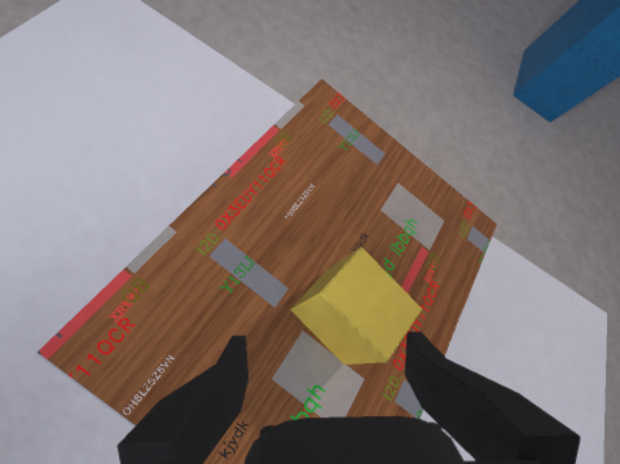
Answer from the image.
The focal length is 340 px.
Forward distance along the gripper's axis, fingertips to the block? ~8.4 cm
how far is the spot at x=554, y=330 away from the gripper tips ~35.0 cm
Tell me which way, left or right, the TCP should go for the block. right
I'm aiming for the spot at x=236, y=182: left or right from here? left
What's the image-vertical offset of the spot at x=114, y=10 from the gripper's line in the wrist camera? up by 21.6 cm
Give the lateral move that would center the gripper on the spot at x=114, y=10. left by 18.3 cm
How far must I push the gripper forward so the fingertips line up with the spot at x=236, y=182? ~18.1 cm
